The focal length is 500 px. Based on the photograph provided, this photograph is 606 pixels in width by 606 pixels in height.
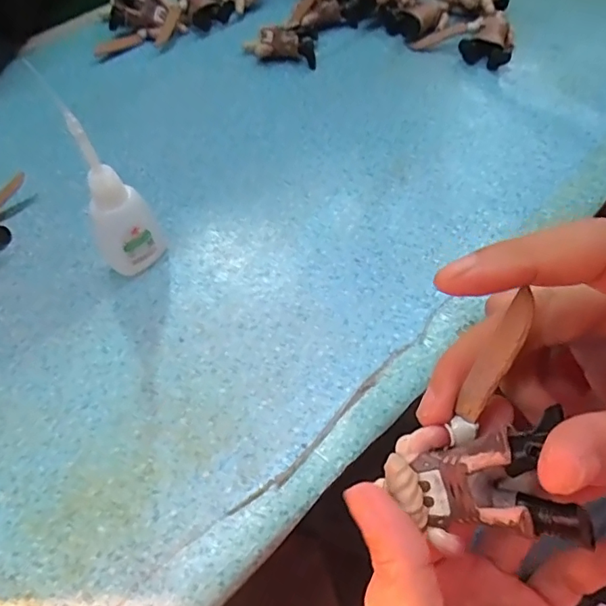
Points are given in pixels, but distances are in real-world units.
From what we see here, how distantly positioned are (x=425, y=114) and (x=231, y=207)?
6.15 inches

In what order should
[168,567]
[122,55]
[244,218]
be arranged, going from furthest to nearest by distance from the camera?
[122,55] > [244,218] > [168,567]

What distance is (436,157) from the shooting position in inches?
12.92

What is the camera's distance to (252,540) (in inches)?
8.28

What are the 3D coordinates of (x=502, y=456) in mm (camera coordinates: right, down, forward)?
(54, 42, 135)

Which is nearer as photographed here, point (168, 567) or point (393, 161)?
point (168, 567)

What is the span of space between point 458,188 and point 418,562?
24.1 cm

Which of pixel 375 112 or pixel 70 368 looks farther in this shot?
pixel 375 112

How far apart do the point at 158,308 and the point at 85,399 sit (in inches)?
2.35

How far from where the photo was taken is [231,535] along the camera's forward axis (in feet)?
0.69

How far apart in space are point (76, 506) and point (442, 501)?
16.1 centimetres

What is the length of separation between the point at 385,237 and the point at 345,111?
0.12 m

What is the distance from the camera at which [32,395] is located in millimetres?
246

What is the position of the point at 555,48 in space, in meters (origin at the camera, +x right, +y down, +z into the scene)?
(0.205, -0.207, 0.404)

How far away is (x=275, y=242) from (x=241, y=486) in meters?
0.14

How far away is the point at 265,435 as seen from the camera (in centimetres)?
23.4

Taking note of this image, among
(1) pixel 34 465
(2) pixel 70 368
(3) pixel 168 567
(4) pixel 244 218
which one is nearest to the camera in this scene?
(3) pixel 168 567

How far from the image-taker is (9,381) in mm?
251

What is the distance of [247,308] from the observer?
27.3cm

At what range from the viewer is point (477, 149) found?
0.33 m

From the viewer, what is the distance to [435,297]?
275 millimetres

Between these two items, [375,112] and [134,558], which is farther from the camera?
[375,112]

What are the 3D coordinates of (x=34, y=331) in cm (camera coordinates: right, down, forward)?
(-14.3, 1.5, 26.6)
